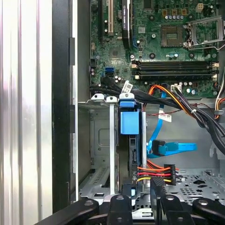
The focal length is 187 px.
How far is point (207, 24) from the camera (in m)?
0.35
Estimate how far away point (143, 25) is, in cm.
36.1
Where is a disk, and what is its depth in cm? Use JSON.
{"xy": [130, 123], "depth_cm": 21.7}
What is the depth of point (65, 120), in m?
0.20
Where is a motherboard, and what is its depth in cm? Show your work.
Position in the image: (168, 42)
Edge pixels: (91, 49), (216, 49)
Size in the image = 216 - 91 = 125 px
True size ~ 24.0 cm
Distance = focal length * true size / size in the image = 187 * 24.0 / 125 = 35.9 cm
